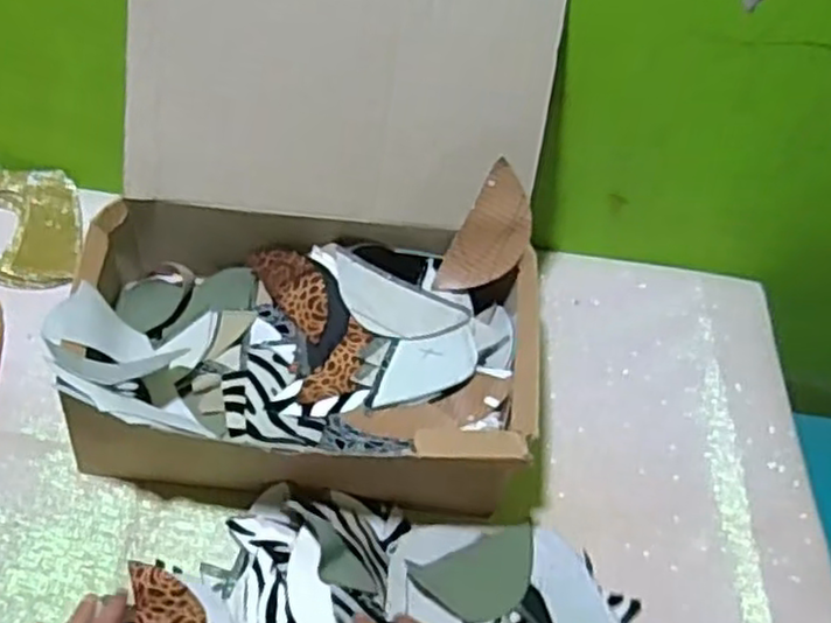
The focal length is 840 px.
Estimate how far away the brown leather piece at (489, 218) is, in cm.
66.2
